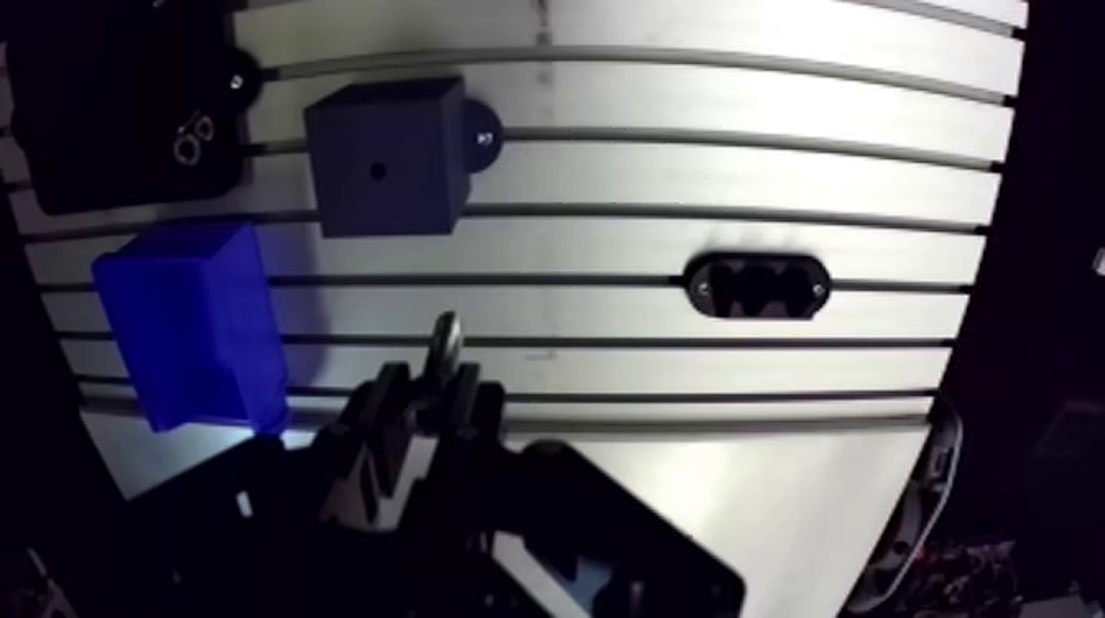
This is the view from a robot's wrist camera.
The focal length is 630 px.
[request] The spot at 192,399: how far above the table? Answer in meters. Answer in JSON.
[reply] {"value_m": 0.030}
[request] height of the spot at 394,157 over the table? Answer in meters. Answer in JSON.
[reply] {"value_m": 0.069}
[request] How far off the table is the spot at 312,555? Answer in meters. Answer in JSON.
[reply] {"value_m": 0.317}
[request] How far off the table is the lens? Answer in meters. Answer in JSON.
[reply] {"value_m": 0.374}
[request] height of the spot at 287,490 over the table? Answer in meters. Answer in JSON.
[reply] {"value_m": 0.301}
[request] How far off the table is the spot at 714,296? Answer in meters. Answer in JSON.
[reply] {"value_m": 0.018}
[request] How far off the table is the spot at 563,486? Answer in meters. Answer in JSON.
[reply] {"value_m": 0.289}
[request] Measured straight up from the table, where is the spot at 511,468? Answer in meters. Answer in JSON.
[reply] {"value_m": 0.281}
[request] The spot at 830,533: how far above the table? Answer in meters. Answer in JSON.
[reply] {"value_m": 0.016}
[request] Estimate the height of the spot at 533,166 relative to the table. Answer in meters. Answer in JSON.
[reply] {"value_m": 0.000}
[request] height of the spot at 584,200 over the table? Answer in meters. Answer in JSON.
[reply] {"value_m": 0.000}
